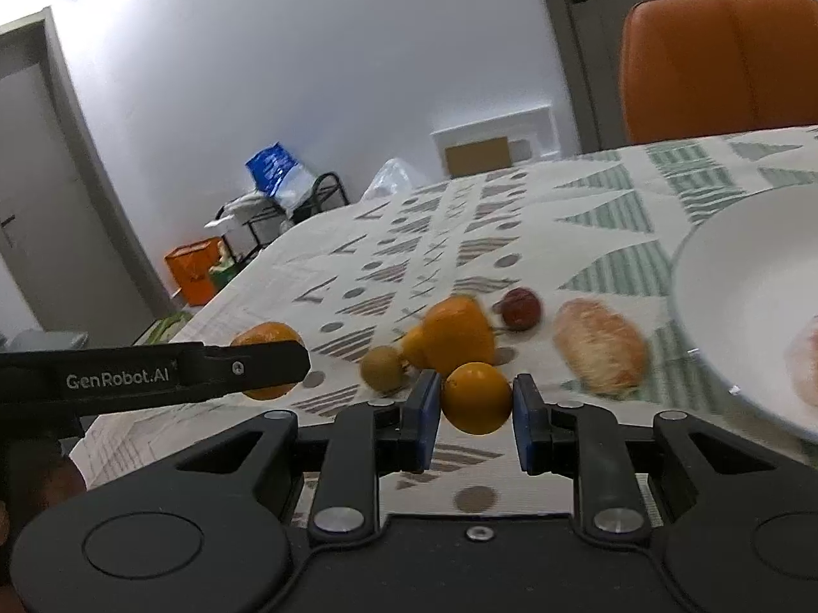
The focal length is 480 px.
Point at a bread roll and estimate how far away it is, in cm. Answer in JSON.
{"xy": [602, 347], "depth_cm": 22.8}
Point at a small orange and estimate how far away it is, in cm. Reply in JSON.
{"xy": [474, 395], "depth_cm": 12.2}
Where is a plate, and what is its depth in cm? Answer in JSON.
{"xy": [772, 260], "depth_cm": 24.2}
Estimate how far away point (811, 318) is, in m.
0.204
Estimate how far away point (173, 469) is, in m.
0.061
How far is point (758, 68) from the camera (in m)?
0.630
